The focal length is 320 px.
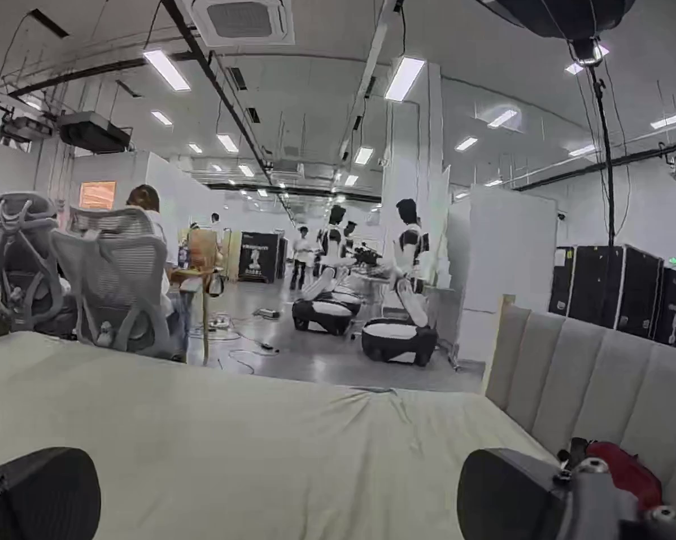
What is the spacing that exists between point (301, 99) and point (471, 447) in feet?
24.425

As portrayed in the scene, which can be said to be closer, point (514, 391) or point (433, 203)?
point (514, 391)

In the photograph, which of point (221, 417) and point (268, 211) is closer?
point (221, 417)

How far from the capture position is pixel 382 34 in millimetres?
3762

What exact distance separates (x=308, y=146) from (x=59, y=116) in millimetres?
5935

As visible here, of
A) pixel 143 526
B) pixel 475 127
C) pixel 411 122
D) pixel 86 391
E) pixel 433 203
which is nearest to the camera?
pixel 143 526

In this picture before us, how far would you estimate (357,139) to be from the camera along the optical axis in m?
7.194

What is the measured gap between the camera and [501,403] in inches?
37.49

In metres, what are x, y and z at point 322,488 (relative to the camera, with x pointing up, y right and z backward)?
(-0.410, -0.015, -0.513)

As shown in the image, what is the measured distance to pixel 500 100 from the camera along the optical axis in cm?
601.5

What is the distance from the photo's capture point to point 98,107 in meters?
5.230

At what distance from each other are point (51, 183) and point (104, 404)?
748.7 centimetres

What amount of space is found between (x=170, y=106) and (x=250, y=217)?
3.351m

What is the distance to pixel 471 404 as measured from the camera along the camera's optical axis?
98.2 centimetres

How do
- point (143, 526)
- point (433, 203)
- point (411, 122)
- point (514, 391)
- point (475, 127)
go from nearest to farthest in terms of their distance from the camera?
point (143, 526) < point (514, 391) < point (433, 203) < point (411, 122) < point (475, 127)

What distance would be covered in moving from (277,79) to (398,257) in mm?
5466

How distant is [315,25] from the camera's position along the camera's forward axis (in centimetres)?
445.0

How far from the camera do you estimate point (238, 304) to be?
481.9 cm

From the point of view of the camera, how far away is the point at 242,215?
24.155ft

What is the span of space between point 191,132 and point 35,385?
25.682 feet

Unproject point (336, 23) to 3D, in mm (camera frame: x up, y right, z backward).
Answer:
(4075, 165, -4358)

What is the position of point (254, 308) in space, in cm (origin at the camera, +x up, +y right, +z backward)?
(-58.0, -123.3, -465.3)
